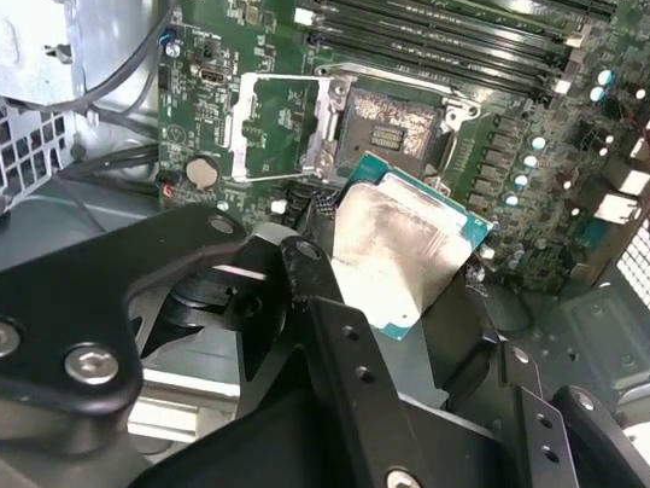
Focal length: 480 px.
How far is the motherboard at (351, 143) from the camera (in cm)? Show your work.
Real size: about 29.9 cm
Edge pixels: (159, 143), (634, 143)
Size in pixels = 634 - 159 = 475 px
Depth = focal length * real size / size in pixels = 480 * 29.9 / 475 = 30.2 cm
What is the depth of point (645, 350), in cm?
26.0
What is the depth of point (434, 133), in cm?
29.7
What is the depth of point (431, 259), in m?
0.145
